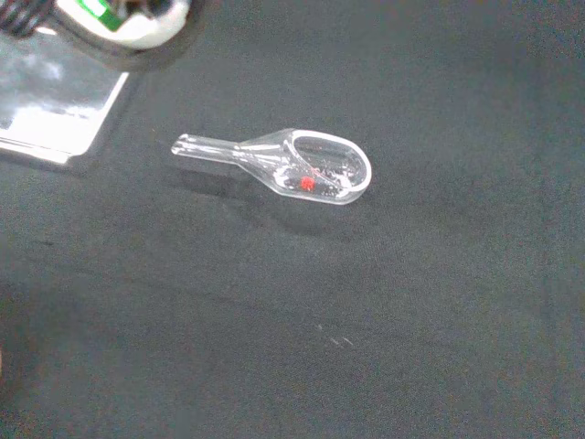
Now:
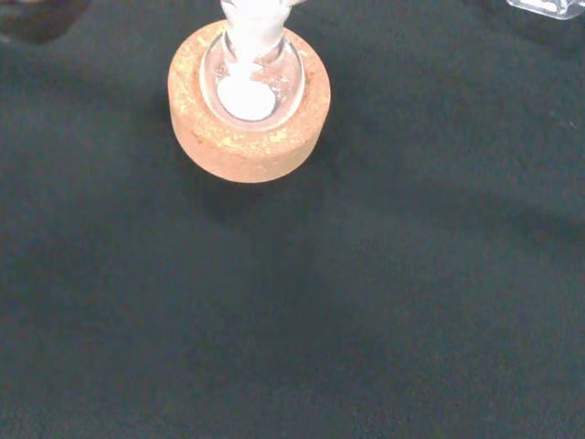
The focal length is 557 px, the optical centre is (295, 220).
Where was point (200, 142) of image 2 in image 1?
out of view
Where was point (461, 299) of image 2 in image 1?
out of view
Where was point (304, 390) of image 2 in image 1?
out of view
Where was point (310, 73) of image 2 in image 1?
out of view
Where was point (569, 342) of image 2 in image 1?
out of view
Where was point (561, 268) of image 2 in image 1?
out of view
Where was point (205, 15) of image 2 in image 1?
out of view
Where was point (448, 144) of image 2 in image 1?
[175, 386]
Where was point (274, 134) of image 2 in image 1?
out of view
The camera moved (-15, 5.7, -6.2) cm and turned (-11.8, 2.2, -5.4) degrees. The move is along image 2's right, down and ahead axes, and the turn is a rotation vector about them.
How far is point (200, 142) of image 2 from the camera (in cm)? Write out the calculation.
In image 1: out of view, so can't triangulate
Depth: about 26.0 cm
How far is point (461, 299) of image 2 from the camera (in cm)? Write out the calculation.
In image 1: out of view, so can't triangulate
Depth: about 27.9 cm
